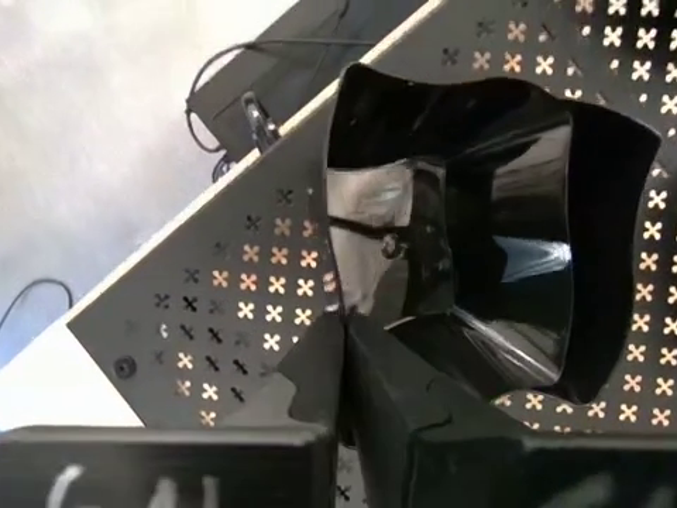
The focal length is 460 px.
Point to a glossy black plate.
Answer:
[474,240]

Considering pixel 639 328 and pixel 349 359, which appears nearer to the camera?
pixel 349 359

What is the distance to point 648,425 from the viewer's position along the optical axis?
0.174 m

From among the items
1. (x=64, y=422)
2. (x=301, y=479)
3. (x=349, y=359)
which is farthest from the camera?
(x=64, y=422)

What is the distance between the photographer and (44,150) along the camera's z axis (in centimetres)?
118.5

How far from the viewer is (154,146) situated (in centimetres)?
117.5

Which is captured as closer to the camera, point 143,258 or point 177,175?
point 143,258

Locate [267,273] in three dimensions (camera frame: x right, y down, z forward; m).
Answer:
(-0.028, 0.007, 0.176)

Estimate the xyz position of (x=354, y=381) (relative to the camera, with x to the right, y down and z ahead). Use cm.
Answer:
(0.3, 2.6, 9.2)

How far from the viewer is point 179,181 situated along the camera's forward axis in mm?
1174

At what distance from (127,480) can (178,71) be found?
130.4 cm

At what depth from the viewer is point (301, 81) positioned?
671 mm

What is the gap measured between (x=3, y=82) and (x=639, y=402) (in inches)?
60.56

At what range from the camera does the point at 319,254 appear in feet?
0.574

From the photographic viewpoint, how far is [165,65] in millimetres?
1171

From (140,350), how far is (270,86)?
576 millimetres

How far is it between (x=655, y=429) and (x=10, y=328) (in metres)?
1.455

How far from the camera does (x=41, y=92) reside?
1184mm
